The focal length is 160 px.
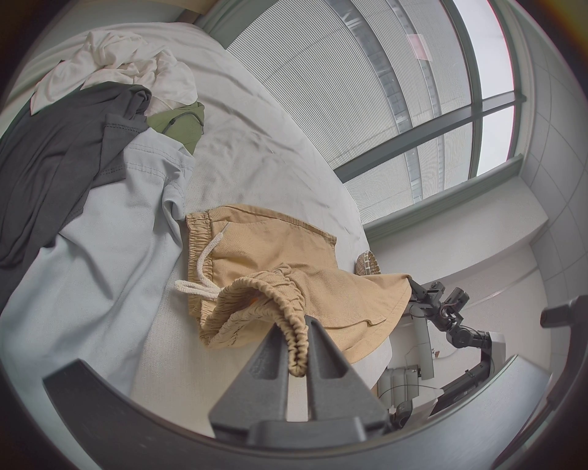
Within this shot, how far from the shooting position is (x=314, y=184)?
2.130ft

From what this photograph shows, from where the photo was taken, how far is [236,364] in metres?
0.162

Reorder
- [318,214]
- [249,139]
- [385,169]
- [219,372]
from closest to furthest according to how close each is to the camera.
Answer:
1. [219,372]
2. [249,139]
3. [318,214]
4. [385,169]

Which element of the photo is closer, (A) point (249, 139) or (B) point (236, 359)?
(B) point (236, 359)

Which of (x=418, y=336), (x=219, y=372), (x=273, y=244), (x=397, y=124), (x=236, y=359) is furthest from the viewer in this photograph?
(x=418, y=336)

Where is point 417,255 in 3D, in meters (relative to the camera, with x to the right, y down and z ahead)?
(1.518, 0.250, 1.641)

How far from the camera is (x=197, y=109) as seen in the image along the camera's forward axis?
0.209 metres

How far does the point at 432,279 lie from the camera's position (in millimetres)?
1453

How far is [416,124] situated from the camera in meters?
0.980

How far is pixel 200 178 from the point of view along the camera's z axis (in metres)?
0.222

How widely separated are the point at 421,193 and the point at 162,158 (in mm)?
2156

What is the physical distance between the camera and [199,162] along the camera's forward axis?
229mm

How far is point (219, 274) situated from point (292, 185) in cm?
36.7

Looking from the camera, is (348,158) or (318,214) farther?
(348,158)

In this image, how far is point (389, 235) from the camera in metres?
1.940

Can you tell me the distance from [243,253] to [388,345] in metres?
1.148

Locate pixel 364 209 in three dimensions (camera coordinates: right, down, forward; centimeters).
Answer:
(81.0, -30.1, 173.6)

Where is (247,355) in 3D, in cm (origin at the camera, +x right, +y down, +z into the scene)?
(-6.4, 16.5, 18.1)

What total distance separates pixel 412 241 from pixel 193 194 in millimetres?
2250

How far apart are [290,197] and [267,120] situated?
36.7 cm

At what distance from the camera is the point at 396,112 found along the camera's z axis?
36.85 inches

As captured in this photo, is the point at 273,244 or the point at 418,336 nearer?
the point at 273,244

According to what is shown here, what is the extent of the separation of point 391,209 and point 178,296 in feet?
6.827
